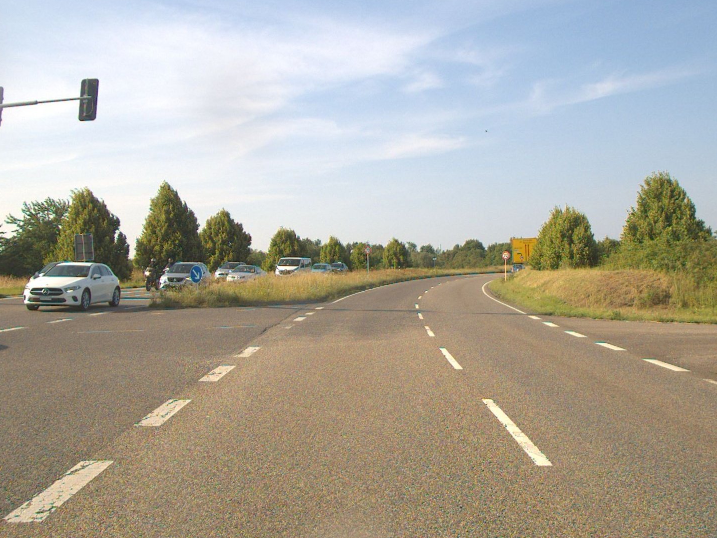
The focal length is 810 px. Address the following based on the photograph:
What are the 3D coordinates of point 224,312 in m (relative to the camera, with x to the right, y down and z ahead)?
(-4.14, 1.29, 25.03)

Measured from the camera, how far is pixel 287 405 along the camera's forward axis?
8.93 meters

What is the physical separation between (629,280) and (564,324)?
1087cm

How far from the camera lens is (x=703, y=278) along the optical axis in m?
29.6

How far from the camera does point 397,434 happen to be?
7457 mm

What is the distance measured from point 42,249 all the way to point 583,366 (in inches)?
2807

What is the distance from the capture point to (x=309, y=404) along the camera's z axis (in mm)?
8842

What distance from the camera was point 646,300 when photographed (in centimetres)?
2965

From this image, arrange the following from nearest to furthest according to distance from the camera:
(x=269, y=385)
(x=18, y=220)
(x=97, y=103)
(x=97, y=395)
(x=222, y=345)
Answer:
(x=97, y=395)
(x=269, y=385)
(x=222, y=345)
(x=97, y=103)
(x=18, y=220)

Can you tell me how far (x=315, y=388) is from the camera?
10218 millimetres

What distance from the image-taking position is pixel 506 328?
20481 mm

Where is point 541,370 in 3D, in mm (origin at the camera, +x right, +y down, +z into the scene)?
(2790, 1472, 12242)

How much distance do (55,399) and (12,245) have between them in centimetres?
7510

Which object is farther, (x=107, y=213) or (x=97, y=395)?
(x=107, y=213)

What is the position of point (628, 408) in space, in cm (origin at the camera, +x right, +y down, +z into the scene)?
(302, 149, 896)

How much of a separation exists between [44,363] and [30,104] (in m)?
18.3

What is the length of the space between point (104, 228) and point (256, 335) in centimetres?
5248

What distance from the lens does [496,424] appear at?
790 cm

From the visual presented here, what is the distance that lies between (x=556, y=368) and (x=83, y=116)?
2095cm

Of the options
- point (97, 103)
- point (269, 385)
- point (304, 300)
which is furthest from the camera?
point (304, 300)

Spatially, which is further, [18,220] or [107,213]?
[18,220]

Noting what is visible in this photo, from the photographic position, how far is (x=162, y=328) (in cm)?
1884
